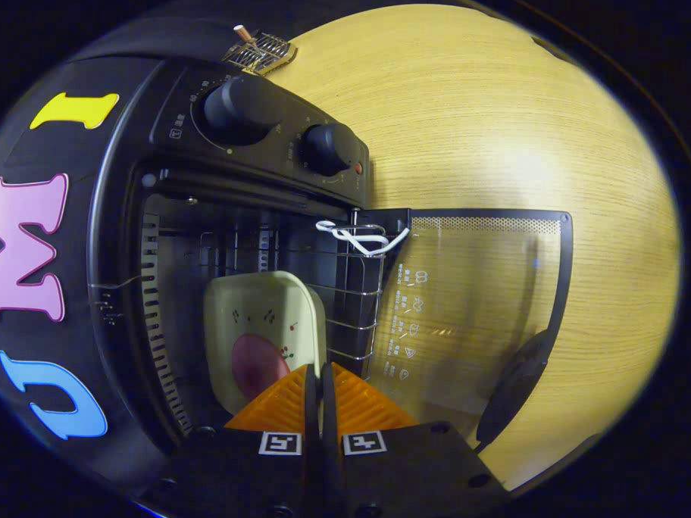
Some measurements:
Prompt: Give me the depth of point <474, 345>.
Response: 0.157 m or so.

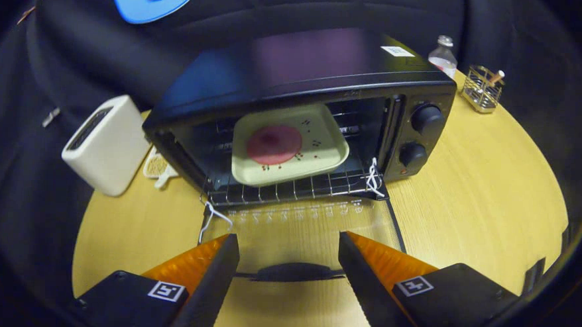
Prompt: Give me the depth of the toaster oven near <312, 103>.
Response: 0.172 m or so.

